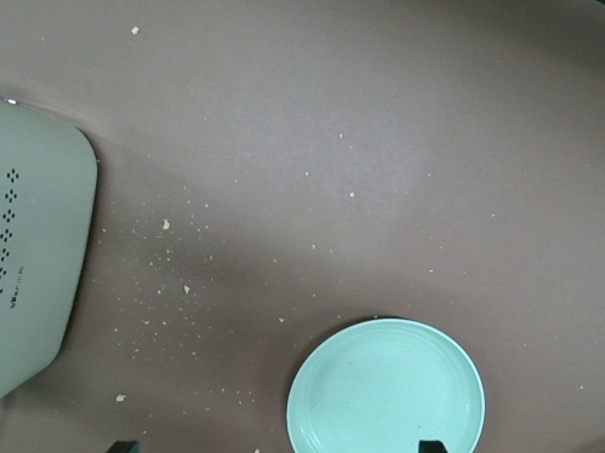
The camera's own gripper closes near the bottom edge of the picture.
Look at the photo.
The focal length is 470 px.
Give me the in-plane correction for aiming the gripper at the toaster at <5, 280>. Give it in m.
0.199 metres to the left, 0.043 metres up.
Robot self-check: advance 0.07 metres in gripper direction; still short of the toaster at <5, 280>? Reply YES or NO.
YES.
